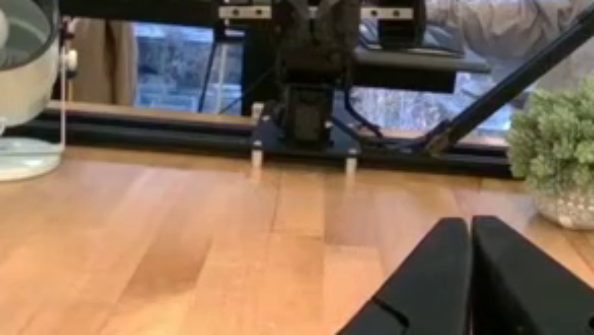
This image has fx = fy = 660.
The segment joining the surface at (57, 252) and the surface at (104, 41) has a length of 246 centimetres.
The 3D distance between the surface at (71, 285) and the surface at (347, 137) comes to 39 centimetres.
The photo places the surface at (104, 41) at a depth of 284 centimetres.
In this image, the surface at (57, 252) is behind the surface at (386, 297) by roughly 46 centimetres.
The actual distance between the surface at (592, 70) and the surface at (536, 157) is close to 22 centimetres.
Checking the surface at (536, 157) against the surface at (592, 70), the one with less depth is the surface at (536, 157).
